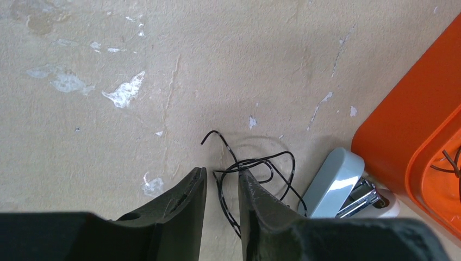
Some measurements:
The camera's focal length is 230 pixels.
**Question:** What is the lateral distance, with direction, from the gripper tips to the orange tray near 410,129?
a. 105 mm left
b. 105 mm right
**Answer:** b.

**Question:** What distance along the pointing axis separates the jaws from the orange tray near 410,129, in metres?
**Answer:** 0.006 m

